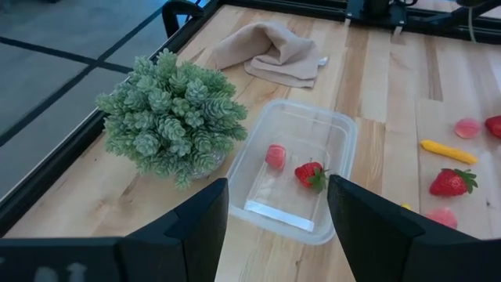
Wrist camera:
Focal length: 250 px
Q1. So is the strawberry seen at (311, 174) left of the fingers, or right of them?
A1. right

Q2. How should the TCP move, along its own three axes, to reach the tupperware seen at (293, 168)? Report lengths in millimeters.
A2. right 44 millimeters / down 90 millimeters / forward 210 millimeters

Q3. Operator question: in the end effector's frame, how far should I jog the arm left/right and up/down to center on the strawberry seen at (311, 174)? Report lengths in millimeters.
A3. right 59 millimeters / down 82 millimeters

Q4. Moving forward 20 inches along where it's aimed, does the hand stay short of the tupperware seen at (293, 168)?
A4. no

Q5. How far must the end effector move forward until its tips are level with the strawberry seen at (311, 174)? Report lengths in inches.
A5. roughly 6.9 inches

